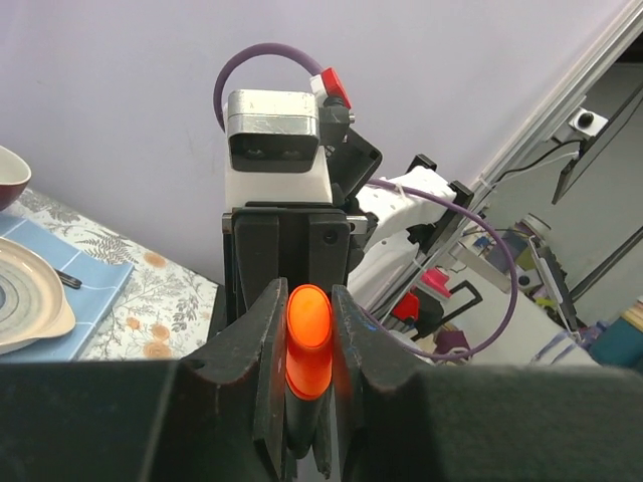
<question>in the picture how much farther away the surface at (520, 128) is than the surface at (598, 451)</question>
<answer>Roughly 69.4 cm</answer>
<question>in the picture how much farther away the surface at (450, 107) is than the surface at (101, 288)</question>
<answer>Roughly 16.1 cm</answer>
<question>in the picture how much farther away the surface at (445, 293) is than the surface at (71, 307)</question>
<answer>Roughly 110.5 cm</answer>
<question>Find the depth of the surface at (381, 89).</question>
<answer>Roughly 67.9 cm</answer>
